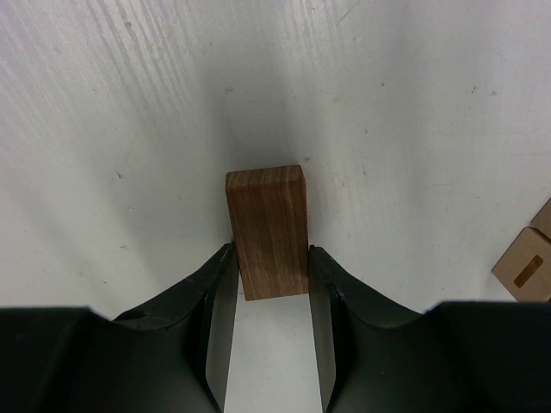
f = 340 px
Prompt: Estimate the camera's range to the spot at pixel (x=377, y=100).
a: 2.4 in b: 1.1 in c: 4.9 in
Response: c

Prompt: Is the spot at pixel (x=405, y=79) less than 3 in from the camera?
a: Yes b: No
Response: b

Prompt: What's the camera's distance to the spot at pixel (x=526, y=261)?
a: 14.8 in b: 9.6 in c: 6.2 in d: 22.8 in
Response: c

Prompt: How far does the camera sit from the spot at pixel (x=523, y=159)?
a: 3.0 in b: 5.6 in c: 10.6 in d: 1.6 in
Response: b

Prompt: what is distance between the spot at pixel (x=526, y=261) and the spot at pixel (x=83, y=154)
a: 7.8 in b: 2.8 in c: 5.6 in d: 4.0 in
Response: a

